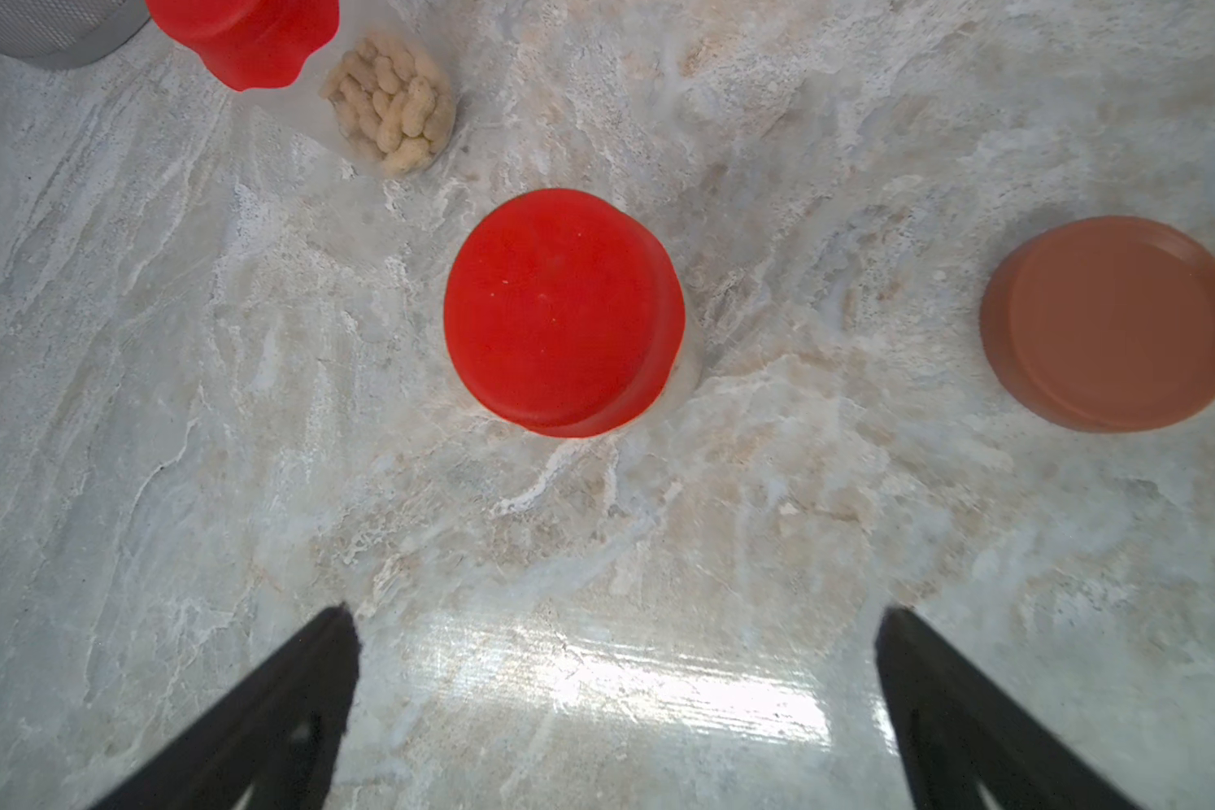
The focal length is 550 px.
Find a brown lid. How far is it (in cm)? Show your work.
Position in the image: (1110, 319)
Edges: (1112, 216), (1112, 431)
Size in the image = 431 − 216 = 215 px
True size ≈ 8.1 cm
Depth = focal length × true size / size in the image = 550 × 8.1 / 215 = 20.7 cm
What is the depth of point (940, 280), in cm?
25.2
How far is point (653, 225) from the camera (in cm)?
28.7
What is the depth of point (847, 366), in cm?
25.6
